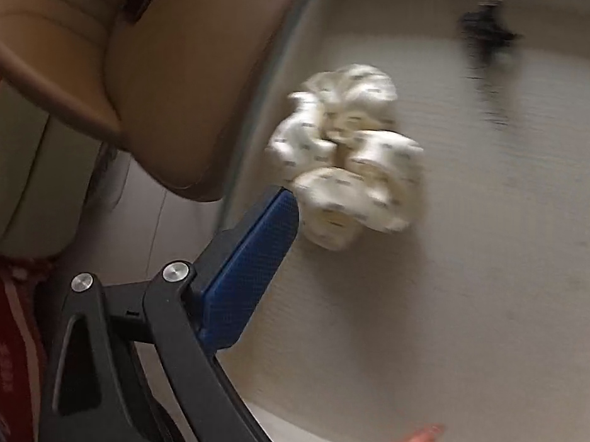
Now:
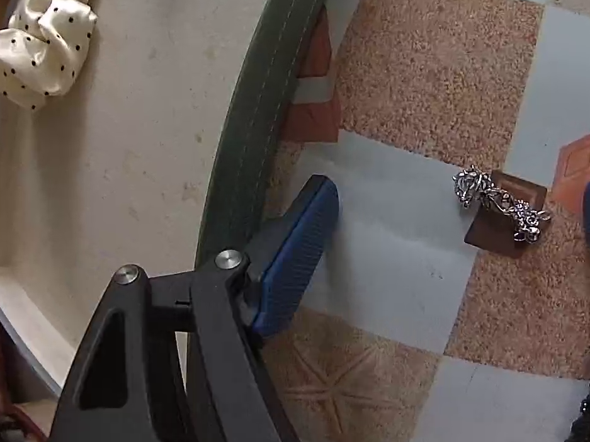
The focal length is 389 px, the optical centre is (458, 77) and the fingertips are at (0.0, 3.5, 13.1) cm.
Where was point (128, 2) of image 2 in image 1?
[449, 132]
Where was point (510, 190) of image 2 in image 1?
out of view
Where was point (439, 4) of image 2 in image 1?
out of view
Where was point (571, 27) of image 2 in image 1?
out of view
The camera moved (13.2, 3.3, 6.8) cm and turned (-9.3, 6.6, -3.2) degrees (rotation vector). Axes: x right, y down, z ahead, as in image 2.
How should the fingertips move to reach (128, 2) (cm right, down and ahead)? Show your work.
In image 1: (449, 132)
Lens distortion: too large to triangulate
Depth by eye ~ 13.6 cm
Right of the camera ~ -16.1 cm
Down from the camera ~ -3.7 cm
Offset = (right, down, depth) - fingertips = (-16.1, -3.7, 13.6) - (0.0, 3.5, 13.1) = (-16.1, -7.2, 0.5) cm
Would the fingertips close on that exact spot? no
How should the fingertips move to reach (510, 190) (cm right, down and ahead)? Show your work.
In image 1: out of view, so can't triangulate
Depth by eye ~ 12.1 cm
Right of the camera = (x - centre x) * depth / focal length = (510 - 458) * 12.1 / 389 = 1.6 cm
Down from the camera = (y - centre y) * depth / focal length = (190 - 77) * 12.1 / 389 = 3.5 cm
Offset = (right, down, depth) - fingertips = (1.6, 3.5, 12.1) - (0.0, 3.5, 13.1) = (1.6, 0.0, -1.0) cm
Would the fingertips close on that exact spot? yes
